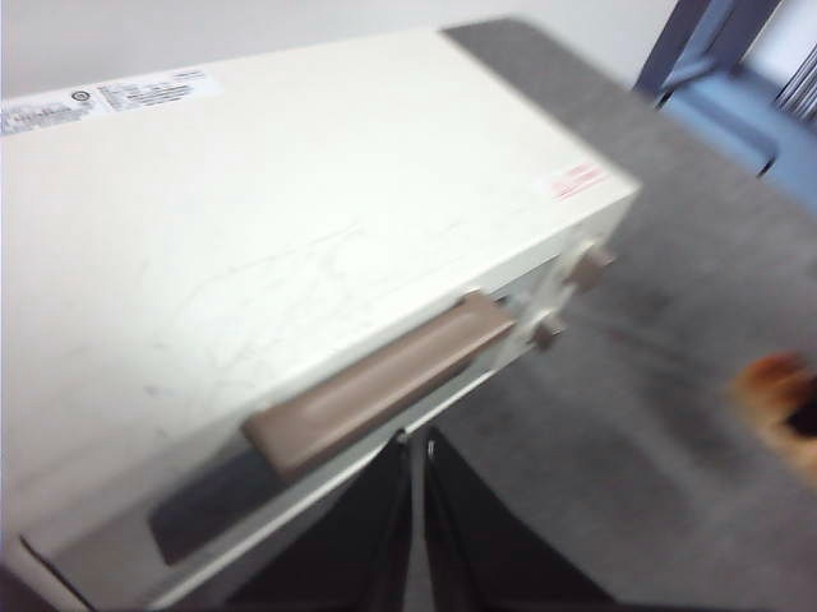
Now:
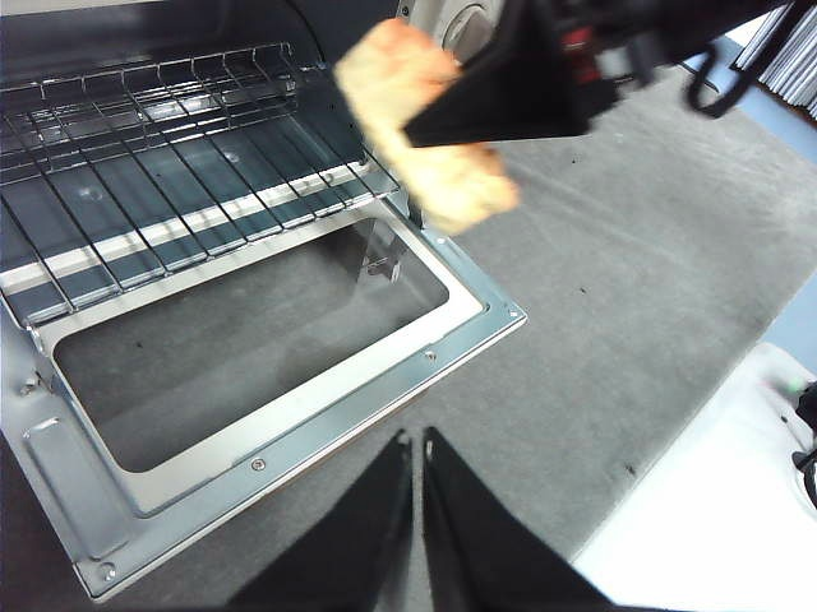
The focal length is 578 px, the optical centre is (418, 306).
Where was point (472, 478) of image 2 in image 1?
on the gripper
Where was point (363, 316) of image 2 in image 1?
hidden
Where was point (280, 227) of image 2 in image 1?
hidden
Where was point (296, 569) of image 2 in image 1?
on the gripper
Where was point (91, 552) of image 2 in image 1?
out of view
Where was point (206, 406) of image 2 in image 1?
out of view
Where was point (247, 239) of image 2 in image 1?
hidden
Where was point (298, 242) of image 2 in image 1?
hidden
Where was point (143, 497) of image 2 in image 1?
out of view
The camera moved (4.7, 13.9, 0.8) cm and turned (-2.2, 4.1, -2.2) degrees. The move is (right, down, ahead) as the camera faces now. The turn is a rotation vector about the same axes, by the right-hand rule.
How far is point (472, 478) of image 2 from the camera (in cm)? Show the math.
Match in image 1: it moves with the camera, so can't triangulate
Depth ≈ 9.7 cm
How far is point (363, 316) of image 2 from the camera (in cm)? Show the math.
Match in image 1: hidden, so can't triangulate
Depth ≈ 41.5 cm
